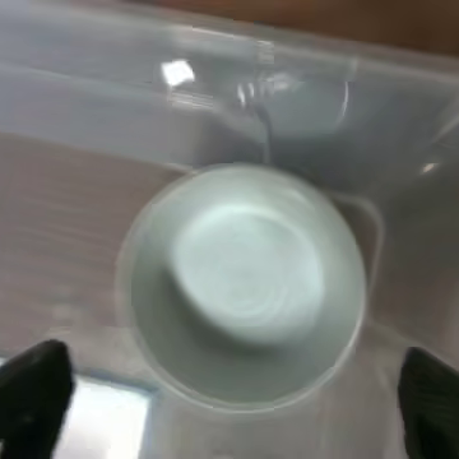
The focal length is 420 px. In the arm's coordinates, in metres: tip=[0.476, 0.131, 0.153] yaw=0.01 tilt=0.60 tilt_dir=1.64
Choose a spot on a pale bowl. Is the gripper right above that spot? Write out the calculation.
Pale bowl: at (246, 287)
Going straight down, the gripper lands at: (242, 330)
Gap right in the image: about 0.002 m
Gap up in the image: about 0.025 m
Image right, in the arm's axes = (cos(yaw), sin(yaw)) = (cos(0.01), sin(0.01)) = (1.000, 0.010)
Image up, in the arm's axes = (-sin(yaw), cos(yaw)) = (-0.010, 1.000)
Move = gap right * image right + gap up * image up = 0.002 * (1.000, 0.010) + 0.025 * (-0.010, 1.000) = (0.002, 0.025) m
New position = tip + move = (0.476, 0.131) + (0.002, 0.025) = (0.478, 0.156) m
Distance to move = sqrt(0.002^2 + 0.025^2) = 0.025 m
Lined up (within 0.02 m)? 0.025 >= 0.02, so no
